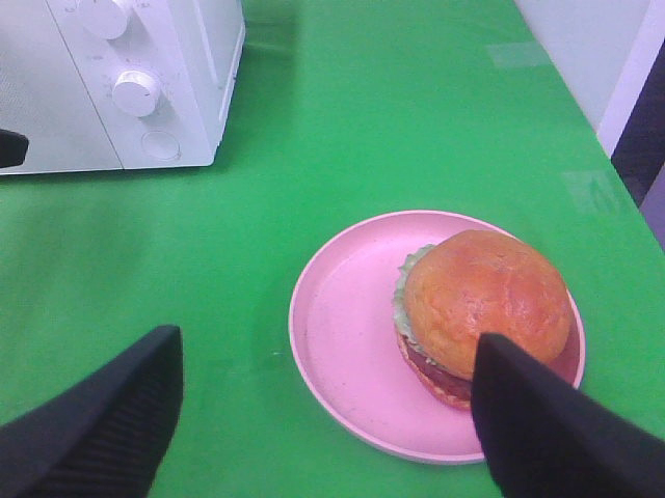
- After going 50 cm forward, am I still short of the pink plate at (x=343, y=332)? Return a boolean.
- False
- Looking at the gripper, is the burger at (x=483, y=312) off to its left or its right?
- Right
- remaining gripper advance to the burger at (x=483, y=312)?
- 16.6 cm
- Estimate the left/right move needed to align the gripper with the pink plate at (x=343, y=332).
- Right: 1.3 cm
